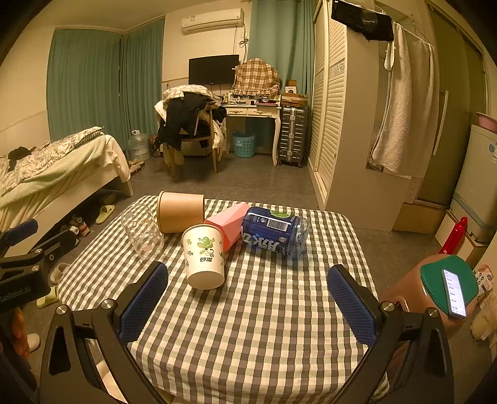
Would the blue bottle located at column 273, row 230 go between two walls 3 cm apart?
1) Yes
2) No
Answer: 2
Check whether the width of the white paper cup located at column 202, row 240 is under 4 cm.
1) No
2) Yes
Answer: 1
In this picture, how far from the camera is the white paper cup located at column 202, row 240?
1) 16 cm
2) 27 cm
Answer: 2
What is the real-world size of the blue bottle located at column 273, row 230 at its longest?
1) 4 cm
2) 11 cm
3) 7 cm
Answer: 2
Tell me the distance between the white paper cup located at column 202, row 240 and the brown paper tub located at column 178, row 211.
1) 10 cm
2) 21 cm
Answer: 1
